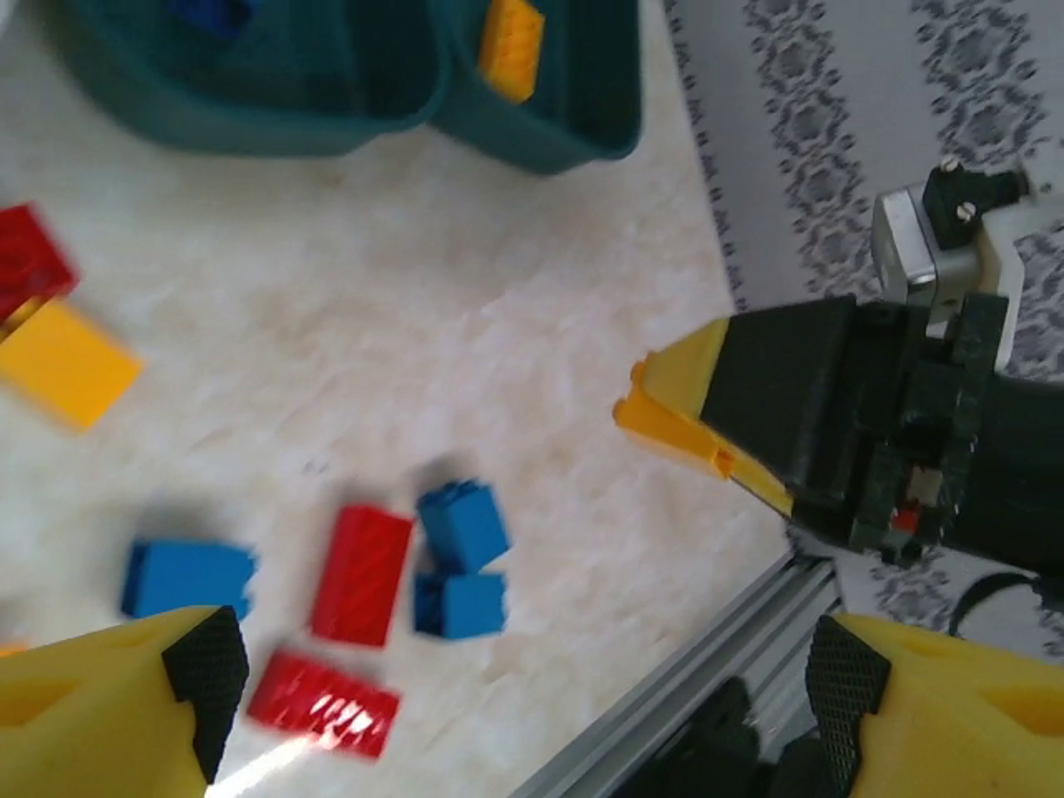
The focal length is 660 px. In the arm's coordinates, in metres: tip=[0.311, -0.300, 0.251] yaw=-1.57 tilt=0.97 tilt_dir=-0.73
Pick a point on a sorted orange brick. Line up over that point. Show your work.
Sorted orange brick: at (511, 40)
Spot straight below the gripper: (138, 579)
Offset right in the picture: about 0.172 m
Offset up in the picture: about 0.327 m
Picture right, in the arm's axes = (cos(yaw), sin(yaw)) = (cos(-1.57), sin(-1.57)) = (0.001, -1.000)
Picture up, in the arm's axes = (-sin(yaw), cos(yaw)) = (1.000, 0.001)
Move = offset right * picture right + offset up * picture up = 0.172 * (0.001, -1.000) + 0.327 * (1.000, 0.001) = (0.327, -0.172) m
Target = tip + move = (0.311, -0.300) + (0.327, -0.172) = (0.638, -0.472) m
Distance to move = sqrt(0.327^2 + (-0.172)^2) = 0.369 m
Lined up before the move (within 0.02 m)? 0.369 >= 0.02, so no
